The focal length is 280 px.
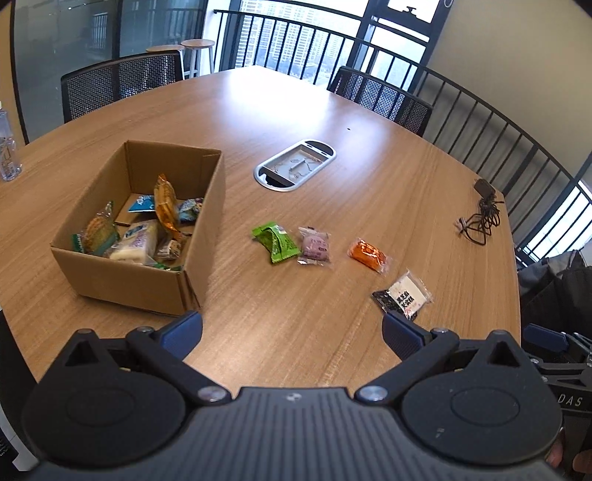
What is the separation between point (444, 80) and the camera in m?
1.27

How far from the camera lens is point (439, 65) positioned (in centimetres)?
130.5

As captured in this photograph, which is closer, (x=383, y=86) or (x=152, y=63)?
(x=152, y=63)

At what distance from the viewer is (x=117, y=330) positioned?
0.860 ft

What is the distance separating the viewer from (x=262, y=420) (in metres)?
0.05

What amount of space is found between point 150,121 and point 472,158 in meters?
1.79

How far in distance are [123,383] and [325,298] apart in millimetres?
322

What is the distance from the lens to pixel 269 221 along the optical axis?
1.417ft

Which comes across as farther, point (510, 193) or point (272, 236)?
point (510, 193)

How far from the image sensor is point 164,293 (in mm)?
241

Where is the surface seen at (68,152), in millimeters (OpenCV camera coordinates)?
(-496, -212, 433)

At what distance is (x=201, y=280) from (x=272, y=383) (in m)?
0.14

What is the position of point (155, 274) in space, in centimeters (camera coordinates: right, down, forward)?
(-12.0, 2.3, 22.0)

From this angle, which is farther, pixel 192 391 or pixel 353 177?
pixel 353 177

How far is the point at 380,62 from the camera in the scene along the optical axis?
1.45 metres

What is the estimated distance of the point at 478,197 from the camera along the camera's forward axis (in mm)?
724

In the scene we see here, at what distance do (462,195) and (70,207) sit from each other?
0.94 metres
